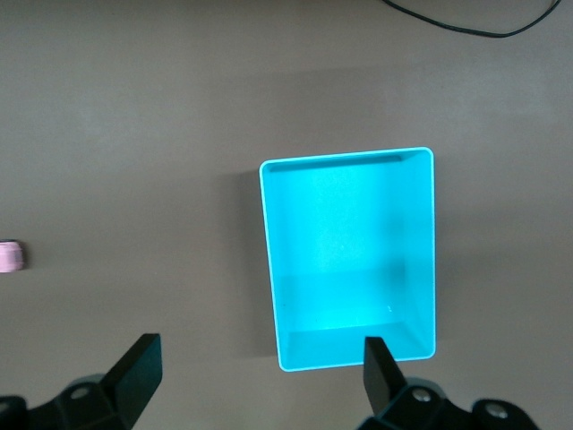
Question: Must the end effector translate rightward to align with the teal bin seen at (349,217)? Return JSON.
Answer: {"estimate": true}

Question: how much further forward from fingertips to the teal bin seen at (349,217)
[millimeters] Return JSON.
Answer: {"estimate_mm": 432}

